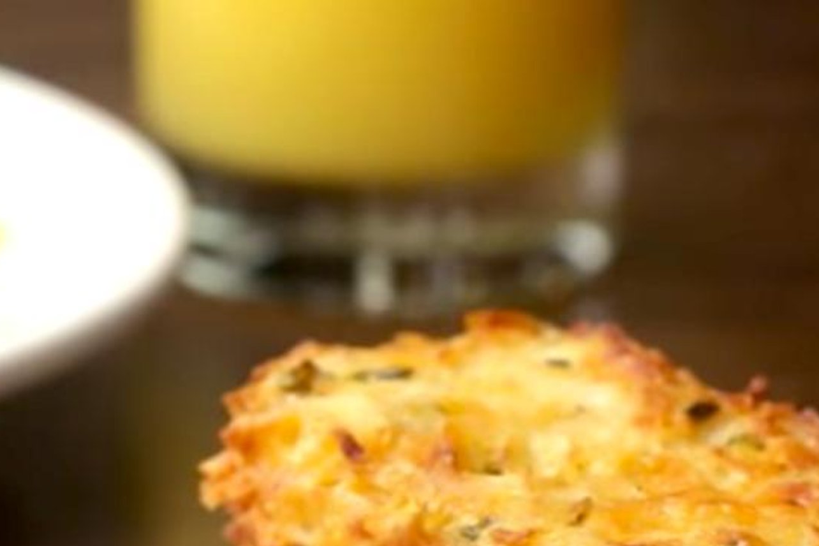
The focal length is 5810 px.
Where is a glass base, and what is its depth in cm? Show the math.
Pixel: (405, 238)
Edges: (188, 253), (613, 229)
Apparent size = sqrt((613 - 188)^2 + (253 - 229)^2) = 426 px
Real size: about 6.1 cm
Depth = focal length * real size / apparent size = 5810 * 6.1 / 426 = 83.2 cm
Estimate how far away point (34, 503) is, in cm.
71.5
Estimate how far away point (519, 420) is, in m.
0.591
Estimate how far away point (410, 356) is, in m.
0.609
